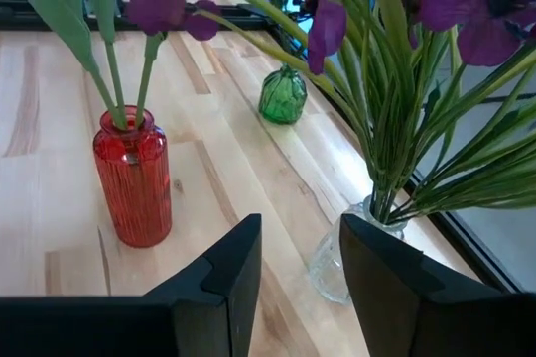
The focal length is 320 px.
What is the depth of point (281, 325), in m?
0.281
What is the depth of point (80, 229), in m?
0.301
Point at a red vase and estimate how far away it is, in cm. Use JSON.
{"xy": [131, 150], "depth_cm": 23.1}
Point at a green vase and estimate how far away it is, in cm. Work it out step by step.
Pixel: (283, 95)
Edge pixels: (262, 90), (305, 99)
Span in pixels = √((305 − 262)² + (99 − 90)²) = 44 px
Real span ≈ 6.2 cm
Depth = focal length × real span ÷ span in pixels = 320 × 6.2 ÷ 44 = 45.1 cm
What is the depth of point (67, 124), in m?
0.386
